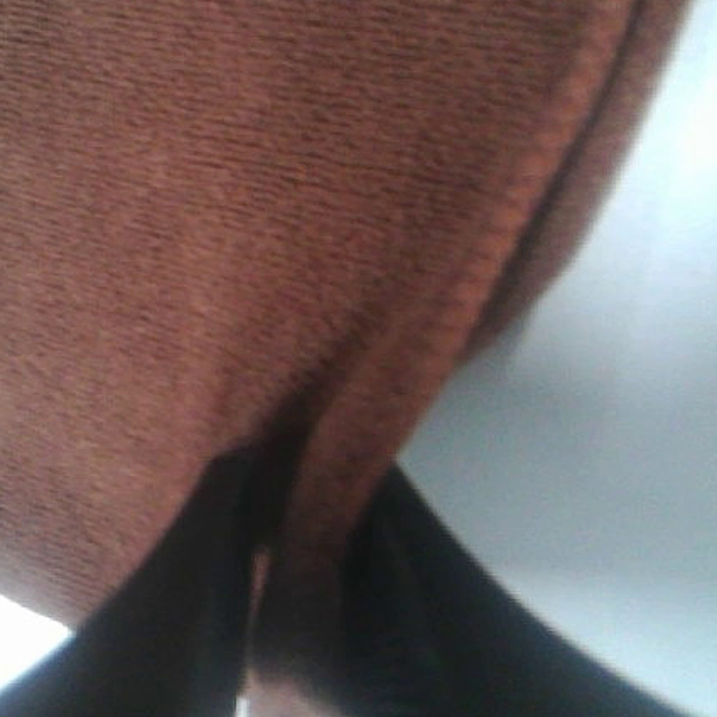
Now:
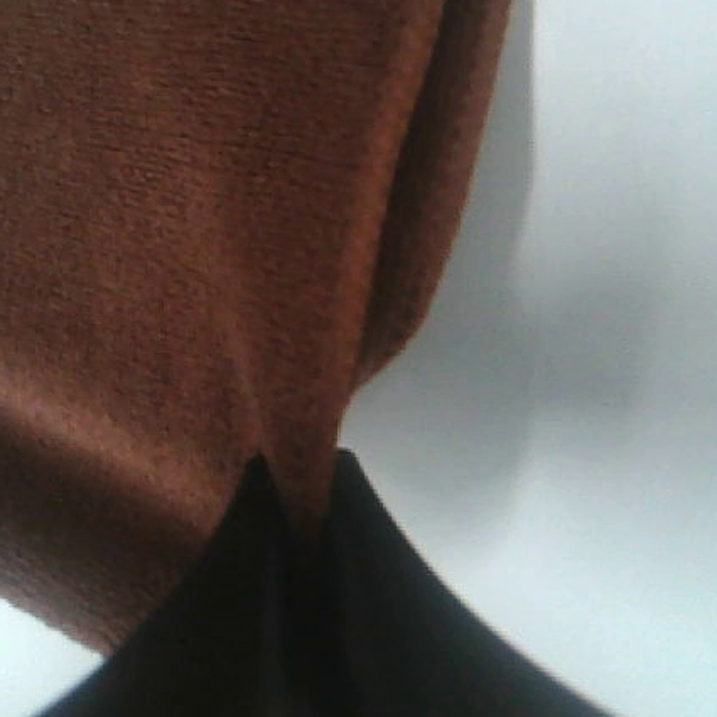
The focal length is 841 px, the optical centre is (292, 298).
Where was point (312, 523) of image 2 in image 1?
on the gripper
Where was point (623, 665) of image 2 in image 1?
out of view
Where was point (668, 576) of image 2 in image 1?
out of view
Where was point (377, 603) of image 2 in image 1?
on the gripper
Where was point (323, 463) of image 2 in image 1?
on the gripper
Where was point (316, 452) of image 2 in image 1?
on the gripper
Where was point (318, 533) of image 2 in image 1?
on the gripper
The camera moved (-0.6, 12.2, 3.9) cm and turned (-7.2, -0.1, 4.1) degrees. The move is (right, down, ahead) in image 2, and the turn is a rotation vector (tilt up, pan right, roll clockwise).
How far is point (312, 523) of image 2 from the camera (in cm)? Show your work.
Match in image 1: it moves with the camera, so can't triangulate
Depth ≈ 9.9 cm
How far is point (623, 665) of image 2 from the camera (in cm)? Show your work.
Match in image 1: out of view, so can't triangulate
Depth ≈ 14.7 cm
